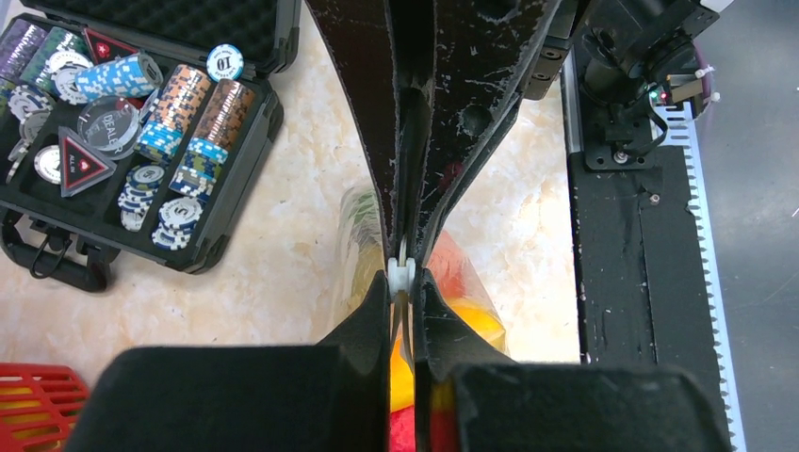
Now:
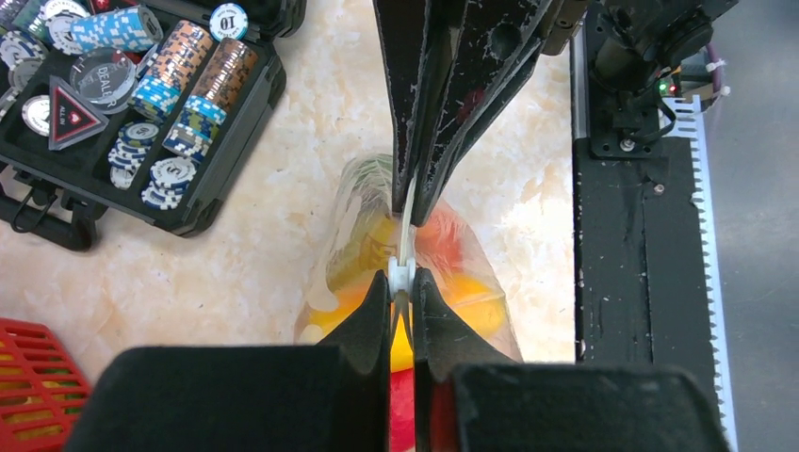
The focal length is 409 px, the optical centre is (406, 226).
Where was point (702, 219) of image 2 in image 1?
[699, 226]
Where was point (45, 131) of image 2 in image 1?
[57, 179]
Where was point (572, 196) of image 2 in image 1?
[569, 210]
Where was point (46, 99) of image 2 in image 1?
[56, 149]
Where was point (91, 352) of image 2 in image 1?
hidden
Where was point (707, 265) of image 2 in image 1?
[706, 271]
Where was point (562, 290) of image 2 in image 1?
[564, 304]
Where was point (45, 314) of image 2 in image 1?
[67, 355]
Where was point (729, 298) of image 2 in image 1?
[730, 303]
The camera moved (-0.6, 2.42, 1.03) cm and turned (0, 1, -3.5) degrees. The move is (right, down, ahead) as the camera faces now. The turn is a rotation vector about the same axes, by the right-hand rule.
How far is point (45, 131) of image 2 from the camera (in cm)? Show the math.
Match in image 1: (57, 179)
Lens distortion: small
Without the rotation = (57, 179) rotated by (0, -1, 3.5) degrees = (48, 157)
Parallax in y = 157 - 131 = 26 px
Pixels from centre = 157 - 226 = -69 px
Depth = (focal length * move down - pixels from centre * move ahead) / parallax = (409 * 2.42 - (-69) * 1.03) / 26 = (989.78 - (-71.07)) / 26 = 1060.85 / 26 = 40.8 cm
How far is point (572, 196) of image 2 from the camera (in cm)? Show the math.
Match in image 1: (569, 210)
Lens distortion: small
Without the rotation = (569, 210) rotated by (0, -1, 3.5) degrees = (561, 220)
Parallax in y = 220 - 196 = 24 px
Pixels from centre = 220 - 226 = -6 px
Depth = (focal length * move down - pixels from centre * move ahead) / parallax = (409 * 2.42 - (-6) * 1.03) / 24 = (989.78 - (-6.18)) / 24 = 995.96 / 24 = 41.5 cm
